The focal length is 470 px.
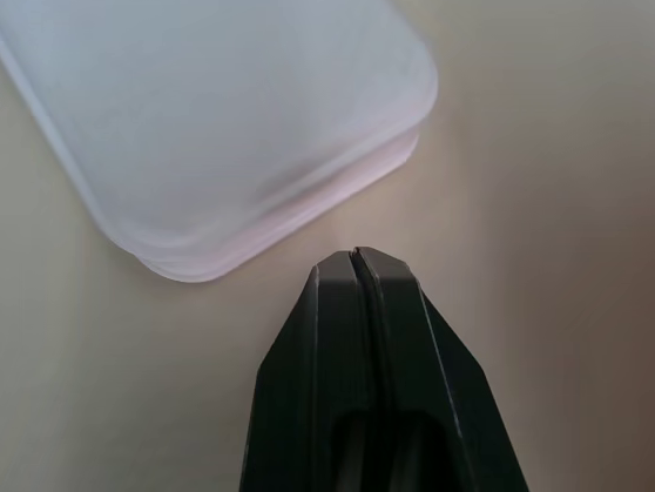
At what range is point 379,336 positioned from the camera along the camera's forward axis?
0.06 meters

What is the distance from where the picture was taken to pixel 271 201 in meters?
0.10

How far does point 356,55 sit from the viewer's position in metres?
0.10

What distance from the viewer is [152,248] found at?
93 millimetres

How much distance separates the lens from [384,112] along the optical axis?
0.339 ft

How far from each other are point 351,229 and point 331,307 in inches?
1.73

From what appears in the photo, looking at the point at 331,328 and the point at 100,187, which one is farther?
the point at 100,187

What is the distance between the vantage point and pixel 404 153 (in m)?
0.11

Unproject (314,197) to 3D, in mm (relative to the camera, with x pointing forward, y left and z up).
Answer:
(102, 3, 11)

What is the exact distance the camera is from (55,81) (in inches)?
4.00

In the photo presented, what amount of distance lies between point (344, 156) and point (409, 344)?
5.0 cm

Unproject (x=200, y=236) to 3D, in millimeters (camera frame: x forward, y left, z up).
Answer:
(94, 26, 2)

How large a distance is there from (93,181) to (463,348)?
0.261 ft

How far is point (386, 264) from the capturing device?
0.08m

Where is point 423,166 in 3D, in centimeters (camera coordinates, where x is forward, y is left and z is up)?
(11.5, -2.4, 2.0)

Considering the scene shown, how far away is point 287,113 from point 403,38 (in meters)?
0.03

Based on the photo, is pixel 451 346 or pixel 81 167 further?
pixel 81 167

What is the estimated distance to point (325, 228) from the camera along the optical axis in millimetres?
109

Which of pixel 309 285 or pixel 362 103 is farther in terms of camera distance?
pixel 362 103

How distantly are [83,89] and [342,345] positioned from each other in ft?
0.27

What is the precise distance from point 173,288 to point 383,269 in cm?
5.0
